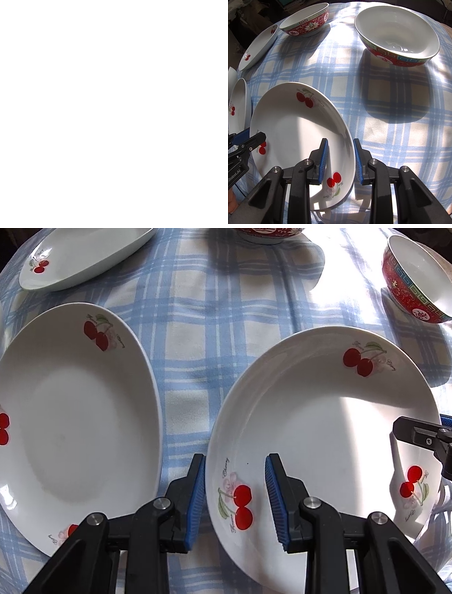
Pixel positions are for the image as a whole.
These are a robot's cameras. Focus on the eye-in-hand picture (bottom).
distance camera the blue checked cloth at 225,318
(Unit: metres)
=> About 0.159 m.
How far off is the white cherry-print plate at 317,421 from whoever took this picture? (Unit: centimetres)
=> About 14.2 cm.
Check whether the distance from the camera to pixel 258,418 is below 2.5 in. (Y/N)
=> N.
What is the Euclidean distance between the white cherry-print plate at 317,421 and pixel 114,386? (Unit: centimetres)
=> About 14.0 cm.
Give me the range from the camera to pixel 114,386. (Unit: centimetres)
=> About 14.3 cm.
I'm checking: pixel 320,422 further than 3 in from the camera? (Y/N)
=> Y.
